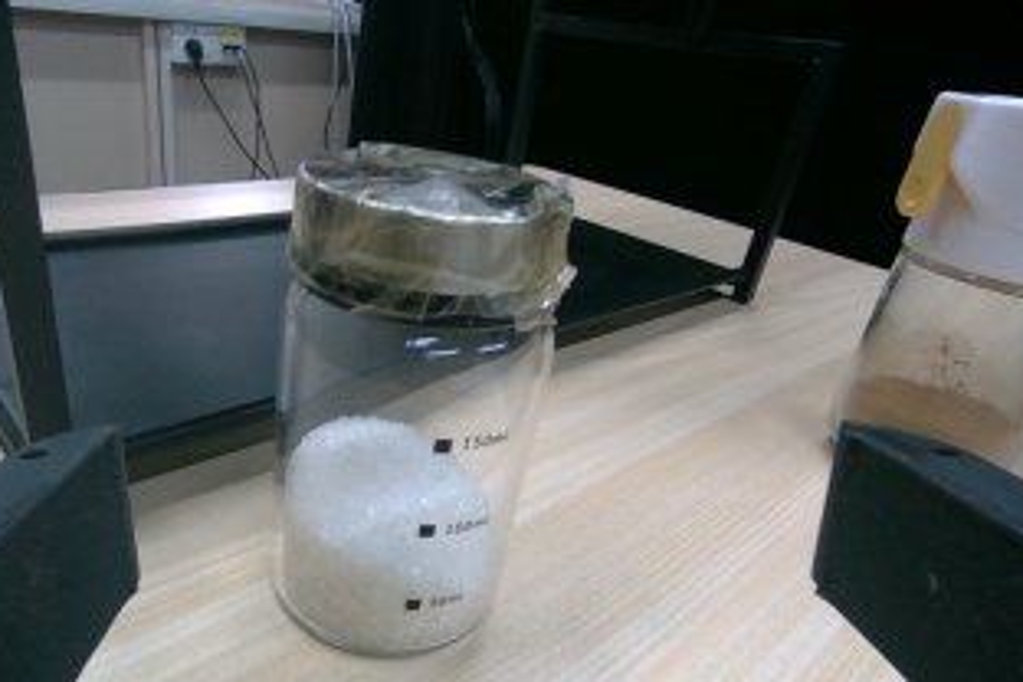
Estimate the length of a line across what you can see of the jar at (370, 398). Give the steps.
True size ~ 6.2 cm
Edge pixels: (280, 391), (535, 412)
Apparent size = sqrt((535 - 280)**2 + (412 - 391)**2) = 256 px
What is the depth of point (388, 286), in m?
0.144
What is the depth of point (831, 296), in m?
0.516
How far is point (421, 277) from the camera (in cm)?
14.1
